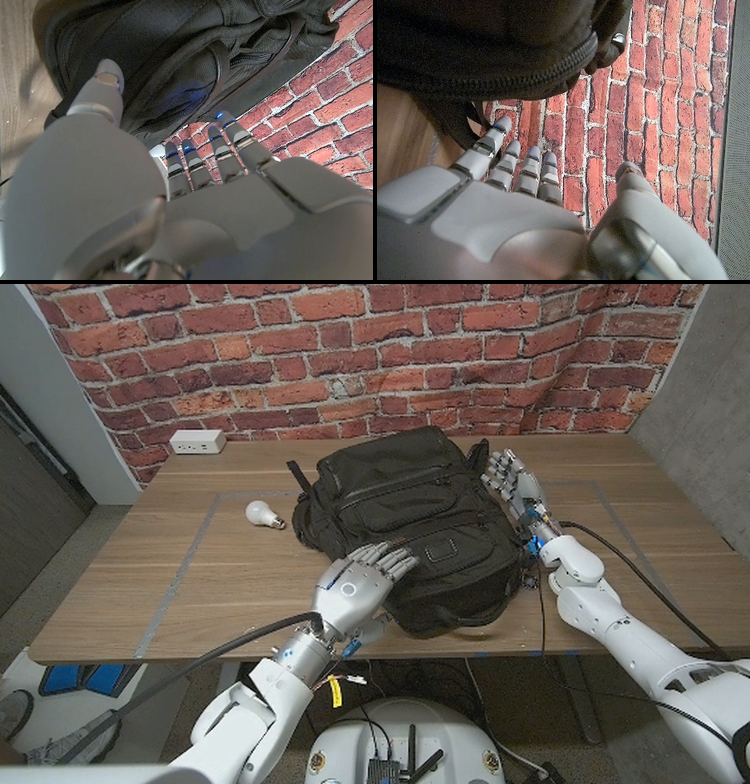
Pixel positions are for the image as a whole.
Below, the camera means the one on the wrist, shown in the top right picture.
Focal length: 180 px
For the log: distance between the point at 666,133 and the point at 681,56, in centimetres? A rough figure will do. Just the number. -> 27
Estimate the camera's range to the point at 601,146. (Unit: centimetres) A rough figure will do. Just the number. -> 57
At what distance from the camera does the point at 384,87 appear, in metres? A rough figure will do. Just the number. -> 0.12
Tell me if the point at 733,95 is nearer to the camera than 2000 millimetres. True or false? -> true
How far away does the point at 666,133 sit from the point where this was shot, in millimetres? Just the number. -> 655
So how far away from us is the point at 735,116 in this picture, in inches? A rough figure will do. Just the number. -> 53
